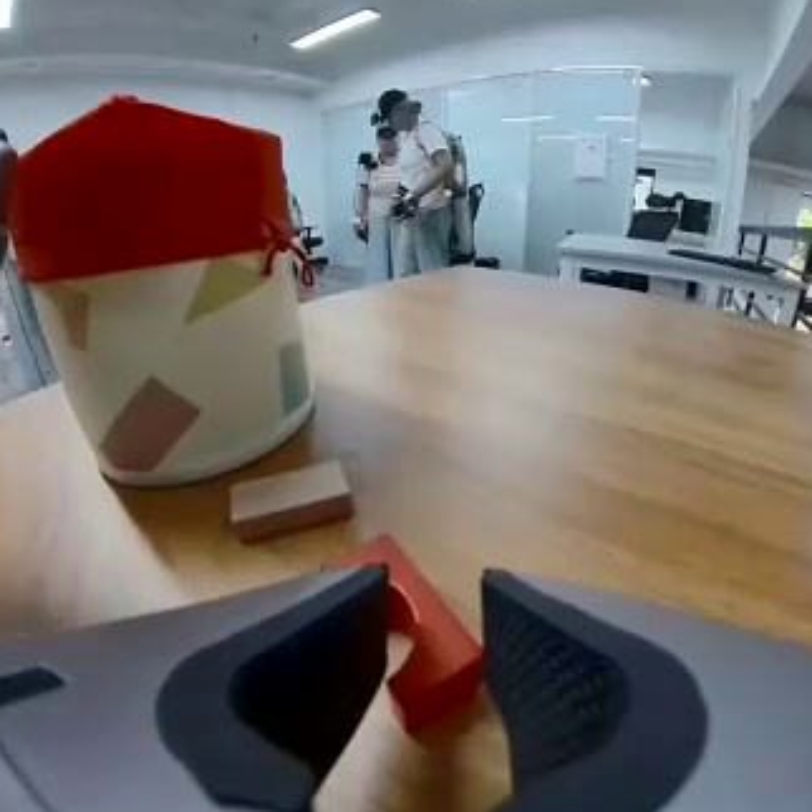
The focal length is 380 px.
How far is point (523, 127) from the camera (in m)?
3.40
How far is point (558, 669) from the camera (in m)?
0.07
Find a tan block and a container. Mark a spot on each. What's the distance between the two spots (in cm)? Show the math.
Tan block: at (291, 495), depth ~ 18.0 cm
Container: at (172, 339), depth ~ 17.0 cm
Gap in the image plane ~ 10.0 cm
Depth gap = 18.0 - 17.0 = 1.0 cm
Distance = sqrt(gap in the image plane**2 + depth gap**2) = sqrt(10.0**2 + 1.0**2) = 10.0 cm
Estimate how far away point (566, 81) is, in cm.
300.2
